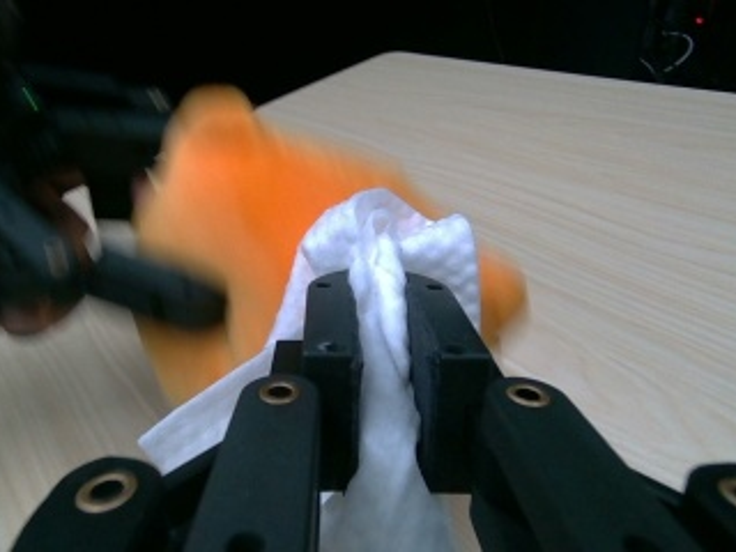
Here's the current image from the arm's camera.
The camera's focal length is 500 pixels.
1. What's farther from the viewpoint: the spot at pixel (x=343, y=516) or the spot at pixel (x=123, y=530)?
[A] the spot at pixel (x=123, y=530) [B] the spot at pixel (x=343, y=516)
[B] the spot at pixel (x=343, y=516)
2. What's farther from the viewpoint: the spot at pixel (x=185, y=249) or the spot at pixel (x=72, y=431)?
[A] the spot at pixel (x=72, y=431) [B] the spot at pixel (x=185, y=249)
[A] the spot at pixel (x=72, y=431)
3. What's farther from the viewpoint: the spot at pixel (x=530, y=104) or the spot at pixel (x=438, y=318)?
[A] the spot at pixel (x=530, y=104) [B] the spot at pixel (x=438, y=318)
[A] the spot at pixel (x=530, y=104)
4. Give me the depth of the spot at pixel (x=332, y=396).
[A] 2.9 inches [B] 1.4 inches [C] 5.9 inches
[A] 2.9 inches
